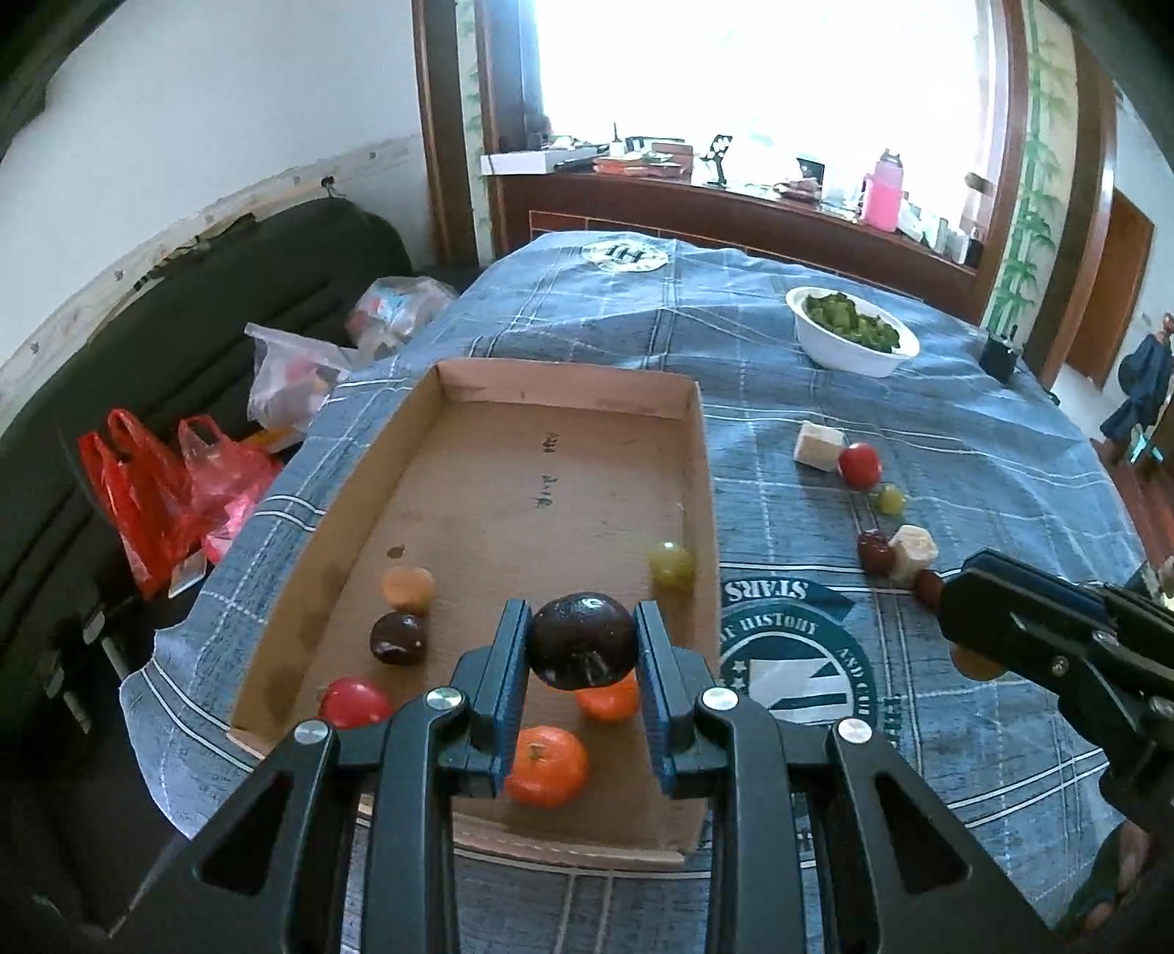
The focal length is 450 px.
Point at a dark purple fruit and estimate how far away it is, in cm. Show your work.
Position in the image: (580, 641)
Opposite edges: (575, 594), (586, 689)
Size in the image = √((586 - 575)² + (689 - 594)²) = 96 px
Real size ≈ 2.4 cm
Distance = focal length × real size / size in the image = 450 × 2.4 / 96 = 11.2 cm
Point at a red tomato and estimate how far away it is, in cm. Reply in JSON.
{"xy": [858, 459], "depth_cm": 27.1}
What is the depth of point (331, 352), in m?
0.71
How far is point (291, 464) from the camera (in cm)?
29.2
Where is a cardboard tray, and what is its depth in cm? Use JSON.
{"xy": [536, 481], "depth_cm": 28.5}
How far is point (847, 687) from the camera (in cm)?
18.8
